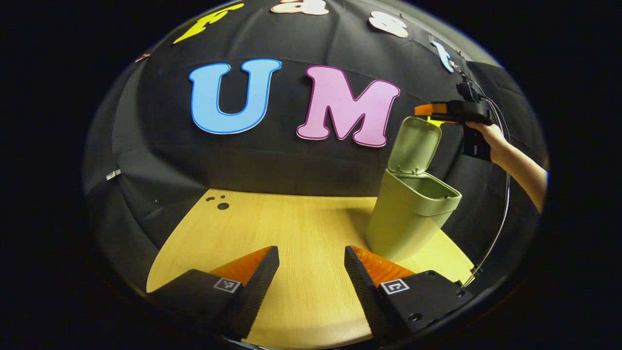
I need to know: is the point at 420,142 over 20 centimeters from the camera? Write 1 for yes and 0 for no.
1
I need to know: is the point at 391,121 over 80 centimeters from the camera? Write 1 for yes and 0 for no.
0
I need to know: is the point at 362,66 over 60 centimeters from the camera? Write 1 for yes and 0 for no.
0
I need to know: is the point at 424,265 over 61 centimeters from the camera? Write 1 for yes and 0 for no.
0
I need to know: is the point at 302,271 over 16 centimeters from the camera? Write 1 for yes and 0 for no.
1
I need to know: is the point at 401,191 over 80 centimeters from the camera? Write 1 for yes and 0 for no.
0
